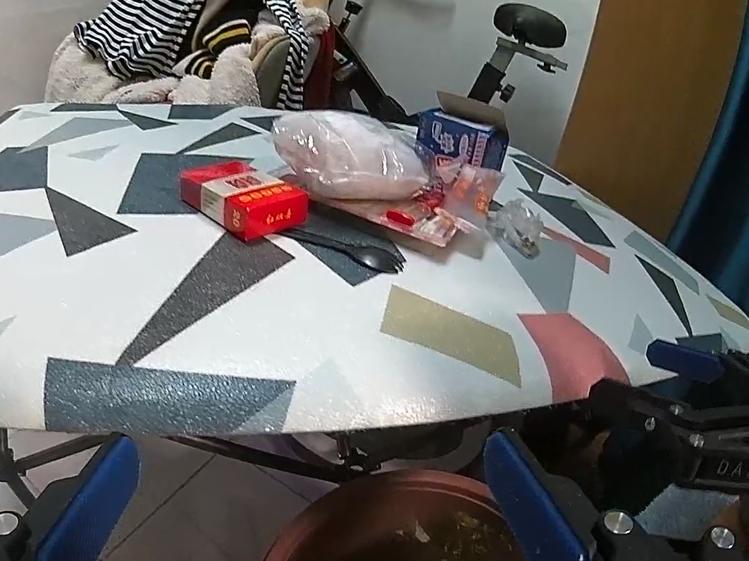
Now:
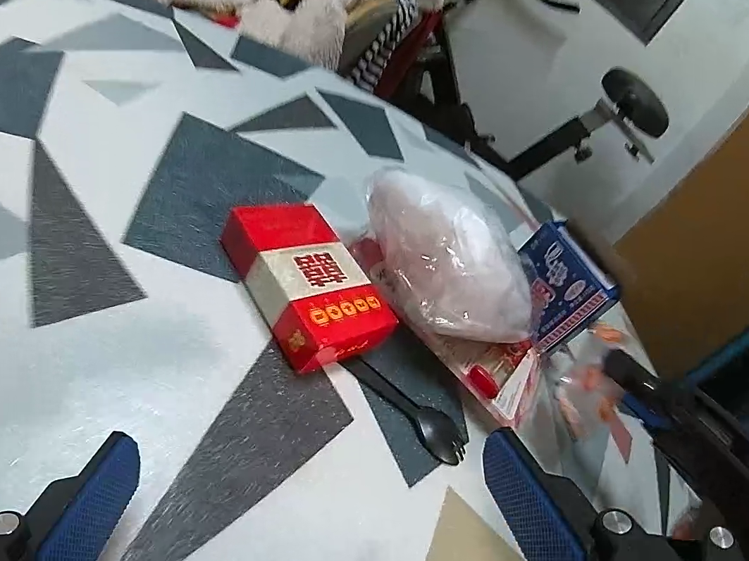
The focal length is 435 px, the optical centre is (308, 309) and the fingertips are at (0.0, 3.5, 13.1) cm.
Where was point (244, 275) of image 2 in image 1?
[199, 207]
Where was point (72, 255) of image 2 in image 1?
[85, 224]
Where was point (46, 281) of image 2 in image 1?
[71, 238]
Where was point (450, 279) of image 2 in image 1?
[328, 149]
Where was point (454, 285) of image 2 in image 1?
[332, 152]
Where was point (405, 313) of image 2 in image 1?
[315, 192]
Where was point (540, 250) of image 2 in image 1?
[428, 134]
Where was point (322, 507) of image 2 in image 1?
[278, 302]
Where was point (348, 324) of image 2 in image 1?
[267, 198]
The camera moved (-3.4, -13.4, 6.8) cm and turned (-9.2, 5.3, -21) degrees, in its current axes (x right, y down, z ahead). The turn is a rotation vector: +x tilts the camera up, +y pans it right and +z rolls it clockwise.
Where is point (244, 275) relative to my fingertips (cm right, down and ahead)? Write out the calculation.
Match in image 1: (199, 207)
Lens distortion: small
With the camera's turn undone = (199, 207) rotated by (9.2, -5.3, 21) degrees = (209, 84)
Shift in y = 84 - 275 = -191 px
Pixels from centre = 84 - 309 = -225 px
Depth = (focal length * move down - pixels from centre * move ahead) / shift = (435 * (-13.4) - (-225) * 6.8) / (-191) = (-5829 - (-1530)) / (-191) = -4299 / (-191) = 22.5 cm
Right of the camera = (x - centre x) * depth / focal length = (244 - 308) * 22.5 / 435 = -3.3 cm
Down from the camera = (y - centre y) * depth / focal length = (275 - 309) * 22.5 / 435 = -1.8 cm
From the fingertips = (right, down, depth) - fingertips = (-3.3, -1.8, 22.5) - (0.0, 3.5, 13.1) = (-3.3, -5.3, 9.4) cm
Between the fingers? no
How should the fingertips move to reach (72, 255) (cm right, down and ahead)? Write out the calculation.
Match in image 1: (85, 224)
Lens distortion: too large to triangulate
Depth ≈ 17.8 cm
Right of the camera ≈ -10.9 cm
Down from the camera ≈ -2.5 cm
From the fingertips = (right, down, depth) - fingertips = (-10.9, -2.5, 17.8) - (0.0, 3.5, 13.1) = (-10.9, -6.0, 4.7) cm
Between the fingers? no
